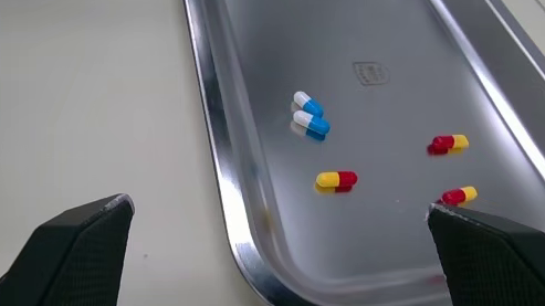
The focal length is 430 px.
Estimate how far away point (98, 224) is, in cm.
8.1
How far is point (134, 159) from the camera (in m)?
0.216
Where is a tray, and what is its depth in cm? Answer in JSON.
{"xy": [365, 13], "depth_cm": 29.7}
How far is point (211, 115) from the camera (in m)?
0.205
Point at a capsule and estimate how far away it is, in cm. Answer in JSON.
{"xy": [301, 97], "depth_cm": 24.2}
